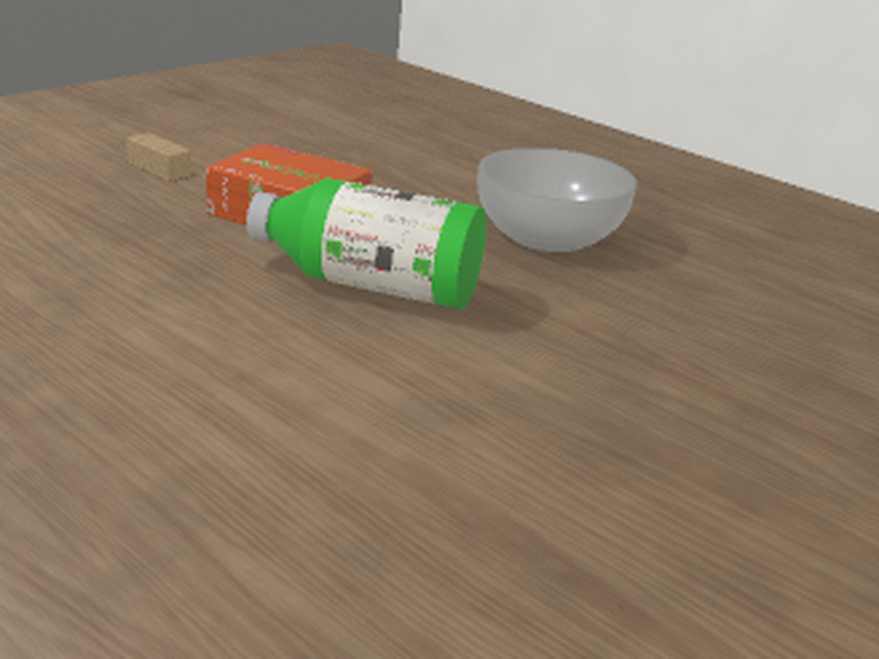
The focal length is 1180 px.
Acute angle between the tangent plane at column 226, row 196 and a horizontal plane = 90°
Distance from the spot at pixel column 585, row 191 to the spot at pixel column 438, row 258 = 21.7cm
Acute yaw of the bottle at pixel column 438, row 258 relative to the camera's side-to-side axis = 17°
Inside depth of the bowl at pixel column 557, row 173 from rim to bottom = 4.5cm
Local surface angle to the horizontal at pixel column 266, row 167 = 1°
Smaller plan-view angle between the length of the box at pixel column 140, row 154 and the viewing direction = 52°
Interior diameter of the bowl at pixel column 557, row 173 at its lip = 10.2cm
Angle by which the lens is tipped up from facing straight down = 63°
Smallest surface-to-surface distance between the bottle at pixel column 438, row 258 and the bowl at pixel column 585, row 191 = 5.4cm
